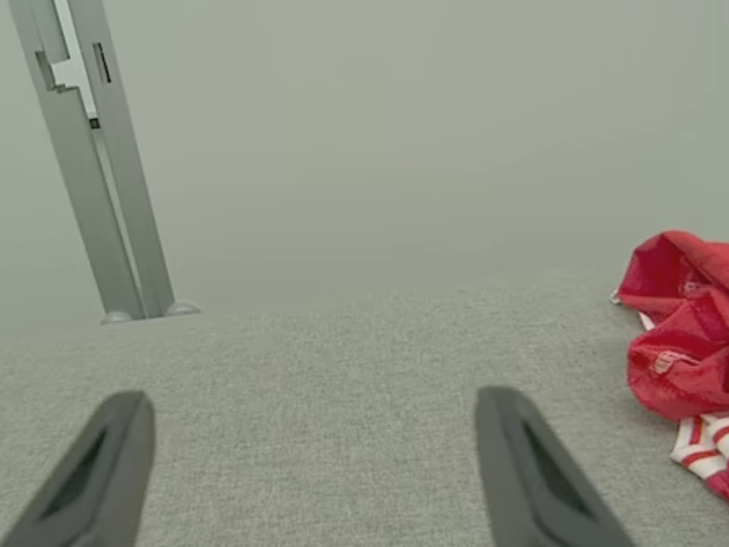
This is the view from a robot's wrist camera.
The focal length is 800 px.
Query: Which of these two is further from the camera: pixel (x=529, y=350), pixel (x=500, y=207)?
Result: pixel (x=500, y=207)
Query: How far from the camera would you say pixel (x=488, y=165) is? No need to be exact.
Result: ~79 cm
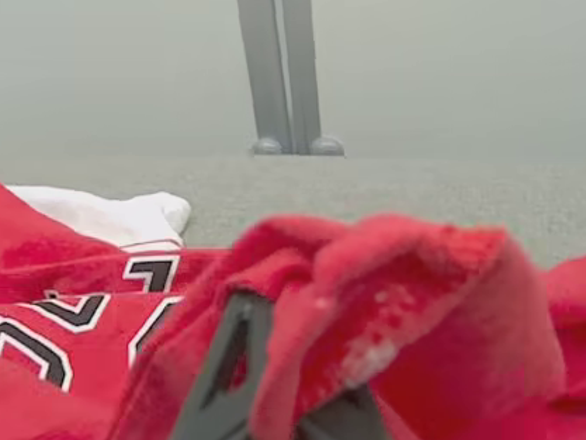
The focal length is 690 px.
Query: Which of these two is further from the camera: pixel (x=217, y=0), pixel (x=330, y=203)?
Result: pixel (x=217, y=0)
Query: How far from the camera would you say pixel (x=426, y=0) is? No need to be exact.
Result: ~69 cm
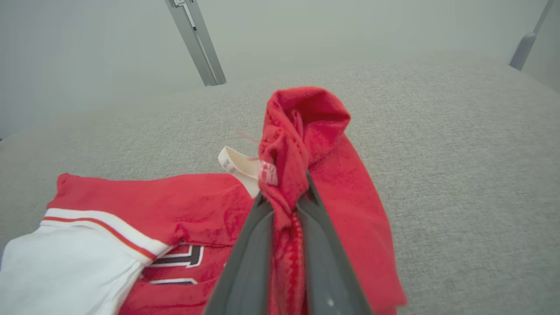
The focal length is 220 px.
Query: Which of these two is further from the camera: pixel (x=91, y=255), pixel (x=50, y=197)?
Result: pixel (x=50, y=197)
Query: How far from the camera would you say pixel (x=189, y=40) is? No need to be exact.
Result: ~62 cm
